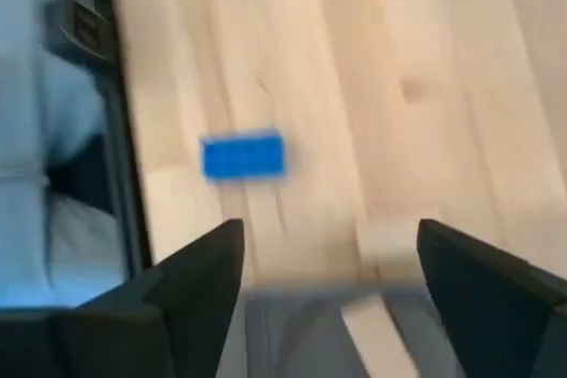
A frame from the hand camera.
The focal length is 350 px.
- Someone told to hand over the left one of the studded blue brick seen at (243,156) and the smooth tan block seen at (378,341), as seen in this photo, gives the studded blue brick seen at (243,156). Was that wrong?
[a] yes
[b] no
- b
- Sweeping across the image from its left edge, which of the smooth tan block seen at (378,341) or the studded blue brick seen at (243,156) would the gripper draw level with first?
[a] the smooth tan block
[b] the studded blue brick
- b
